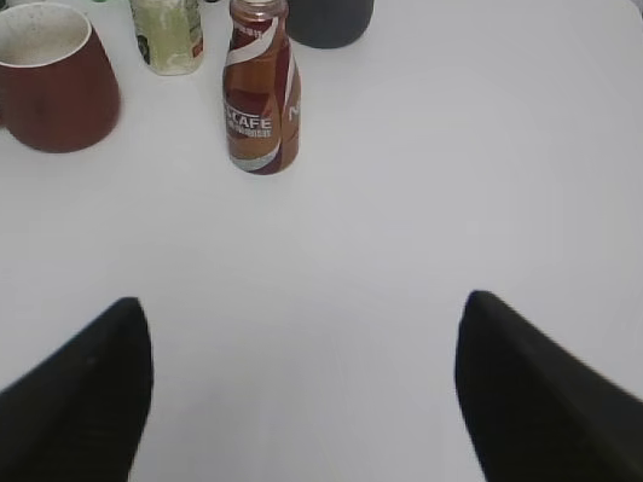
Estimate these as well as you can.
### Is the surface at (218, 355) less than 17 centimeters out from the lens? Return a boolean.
False

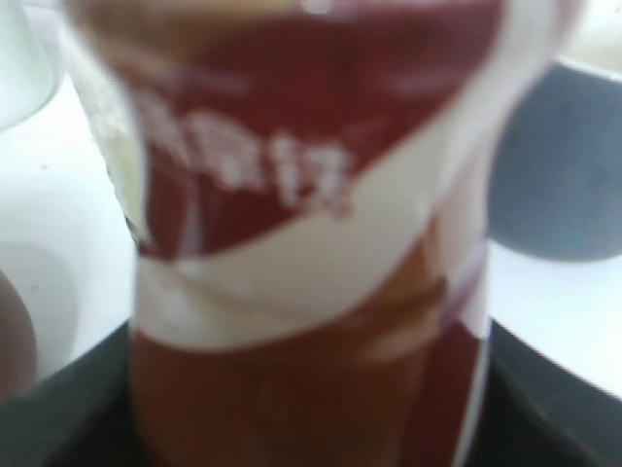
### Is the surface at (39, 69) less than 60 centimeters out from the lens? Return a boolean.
True

